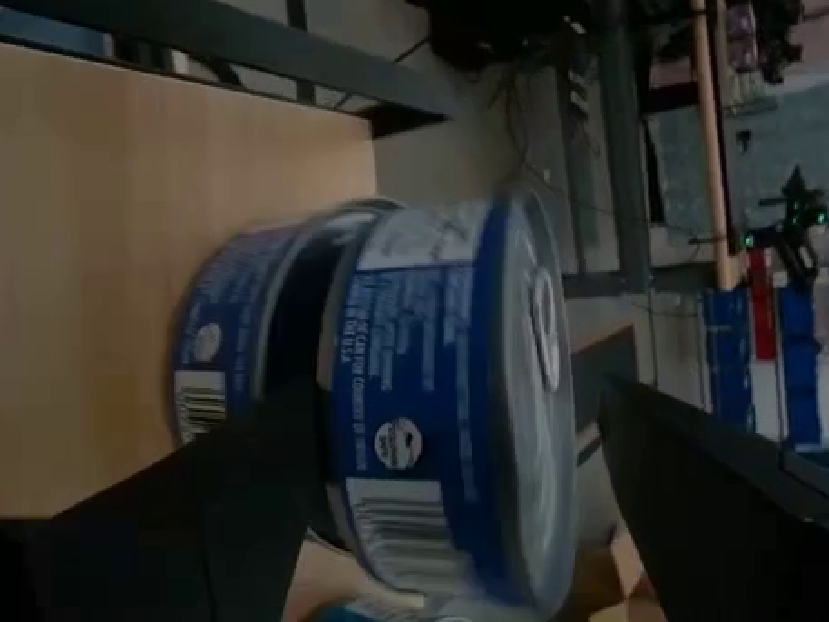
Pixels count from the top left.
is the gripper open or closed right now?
open, jaws apart around a can
For the blue-labelled tin at (418, 396), give the up-or-down offset from the gripper's boresight in the wrist image.
up by 0.2 in
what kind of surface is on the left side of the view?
light brown, wood-look tabletop
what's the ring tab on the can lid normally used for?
pulling the lid open
